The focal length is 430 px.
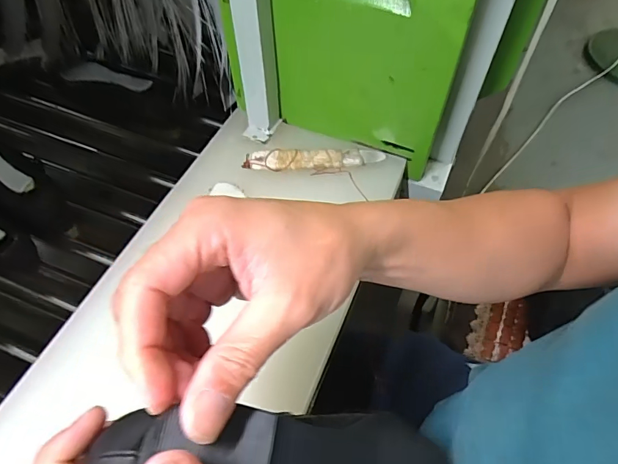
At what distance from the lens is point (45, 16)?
0.600m

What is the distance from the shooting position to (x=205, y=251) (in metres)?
0.194

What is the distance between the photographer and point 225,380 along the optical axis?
18.1 centimetres

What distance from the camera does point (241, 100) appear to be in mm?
576

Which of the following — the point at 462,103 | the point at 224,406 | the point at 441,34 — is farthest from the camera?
the point at 462,103

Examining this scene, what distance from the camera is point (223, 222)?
7.84 inches

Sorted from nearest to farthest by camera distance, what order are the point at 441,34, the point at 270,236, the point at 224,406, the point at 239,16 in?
the point at 224,406 < the point at 270,236 < the point at 441,34 < the point at 239,16

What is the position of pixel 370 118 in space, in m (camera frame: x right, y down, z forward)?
(0.095, -0.170, 0.659)

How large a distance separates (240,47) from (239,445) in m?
0.417

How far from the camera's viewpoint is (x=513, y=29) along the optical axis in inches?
17.68

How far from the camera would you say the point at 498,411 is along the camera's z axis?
29.0cm

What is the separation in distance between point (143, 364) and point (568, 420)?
0.225m

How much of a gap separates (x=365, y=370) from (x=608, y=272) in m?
0.309

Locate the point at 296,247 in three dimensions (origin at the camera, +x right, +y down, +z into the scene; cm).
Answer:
(-0.6, 0.8, 20.3)

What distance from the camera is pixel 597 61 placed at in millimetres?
1827

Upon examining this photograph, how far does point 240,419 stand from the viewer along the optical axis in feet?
0.642

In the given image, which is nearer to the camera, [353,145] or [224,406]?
[224,406]

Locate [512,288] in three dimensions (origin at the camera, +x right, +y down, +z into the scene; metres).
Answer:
(0.167, 0.046, 0.342)

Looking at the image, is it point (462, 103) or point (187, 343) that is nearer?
point (187, 343)

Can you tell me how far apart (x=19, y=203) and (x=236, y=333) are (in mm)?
432

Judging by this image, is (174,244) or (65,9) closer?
(174,244)

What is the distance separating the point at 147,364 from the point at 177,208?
334mm

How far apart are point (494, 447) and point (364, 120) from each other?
0.503 m
